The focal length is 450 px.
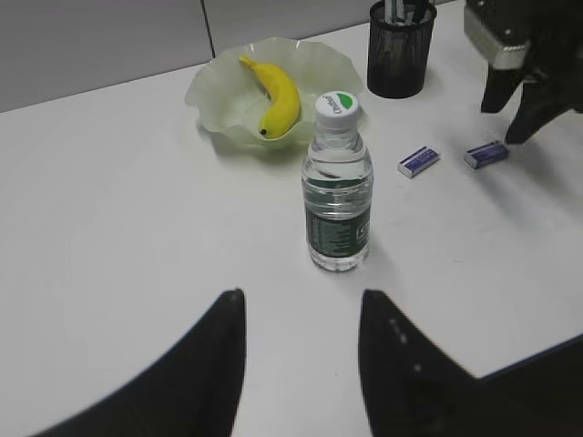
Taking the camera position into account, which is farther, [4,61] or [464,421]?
[4,61]

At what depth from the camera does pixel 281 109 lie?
524 mm

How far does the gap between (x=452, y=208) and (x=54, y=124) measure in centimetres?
52.8

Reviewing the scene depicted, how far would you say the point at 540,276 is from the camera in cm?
40.2

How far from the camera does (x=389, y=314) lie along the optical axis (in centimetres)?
10.1

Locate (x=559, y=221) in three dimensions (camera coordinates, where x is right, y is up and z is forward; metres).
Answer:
(0.261, -0.019, 0.440)

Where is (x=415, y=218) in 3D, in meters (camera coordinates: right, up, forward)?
(0.126, -0.017, 0.457)

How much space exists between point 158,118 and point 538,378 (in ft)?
1.702

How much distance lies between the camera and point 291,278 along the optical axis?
41.9cm

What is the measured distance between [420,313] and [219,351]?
329 millimetres

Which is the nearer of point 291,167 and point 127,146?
point 291,167

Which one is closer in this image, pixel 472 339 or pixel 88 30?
pixel 472 339

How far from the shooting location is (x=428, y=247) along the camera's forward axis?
0.432 metres

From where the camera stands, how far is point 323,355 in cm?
36.7

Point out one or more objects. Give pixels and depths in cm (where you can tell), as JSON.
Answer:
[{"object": "water bottle", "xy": [337, 187]}, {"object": "pen holder", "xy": [400, 50], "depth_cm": 55.3}]

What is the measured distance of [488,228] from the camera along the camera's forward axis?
441 millimetres

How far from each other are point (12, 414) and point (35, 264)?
0.150 meters

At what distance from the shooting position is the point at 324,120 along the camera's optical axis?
312 millimetres
